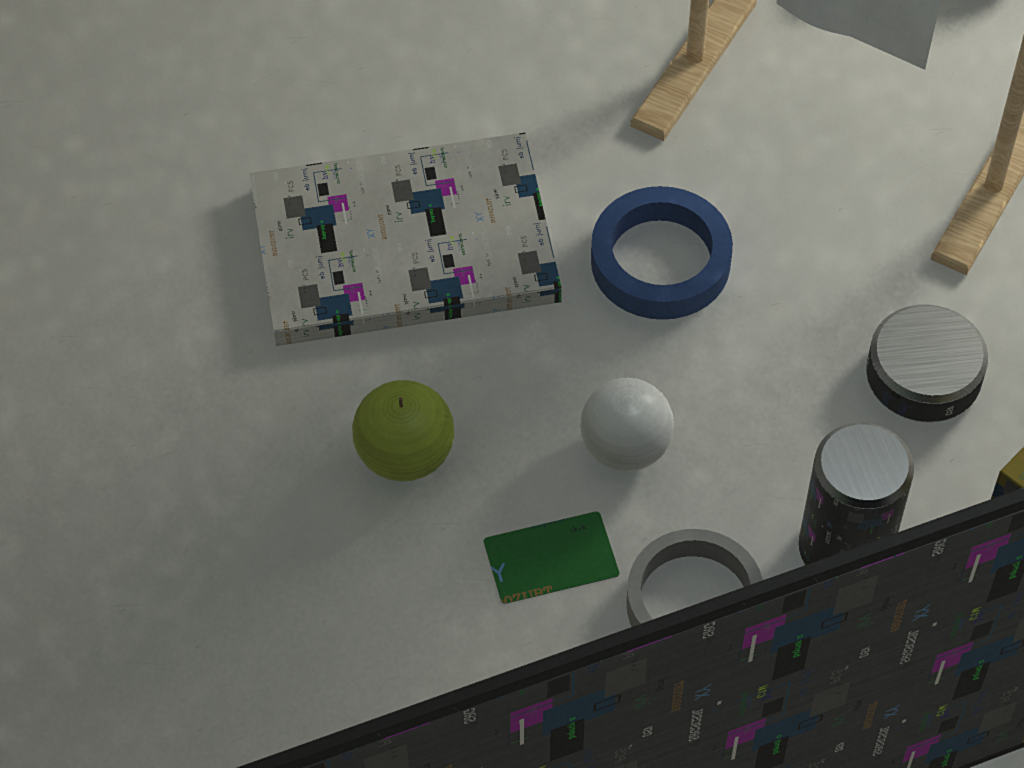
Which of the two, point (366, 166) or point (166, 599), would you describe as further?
point (366, 166)

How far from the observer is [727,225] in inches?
72.53

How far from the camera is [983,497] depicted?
68.68 inches

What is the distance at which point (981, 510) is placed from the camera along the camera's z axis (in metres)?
1.233

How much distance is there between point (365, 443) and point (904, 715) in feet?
1.525

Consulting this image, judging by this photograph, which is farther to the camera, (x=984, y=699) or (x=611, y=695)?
(x=984, y=699)

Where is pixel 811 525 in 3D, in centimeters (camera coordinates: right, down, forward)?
(20.4, 9.6, 166.6)

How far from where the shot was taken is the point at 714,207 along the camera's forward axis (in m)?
1.851

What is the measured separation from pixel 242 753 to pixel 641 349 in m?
0.425

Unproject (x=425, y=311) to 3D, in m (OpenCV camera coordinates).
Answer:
(-0.064, -0.054, 1.813)

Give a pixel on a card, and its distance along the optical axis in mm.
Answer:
(551, 557), 1720 mm

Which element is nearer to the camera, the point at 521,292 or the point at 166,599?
the point at 166,599

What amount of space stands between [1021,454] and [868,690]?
0.924 feet

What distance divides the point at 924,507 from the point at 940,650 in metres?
0.388

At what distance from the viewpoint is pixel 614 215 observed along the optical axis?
184.8cm

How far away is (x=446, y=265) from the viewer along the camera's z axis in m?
1.829

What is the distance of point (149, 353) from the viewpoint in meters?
1.814

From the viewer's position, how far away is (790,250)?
1859 millimetres
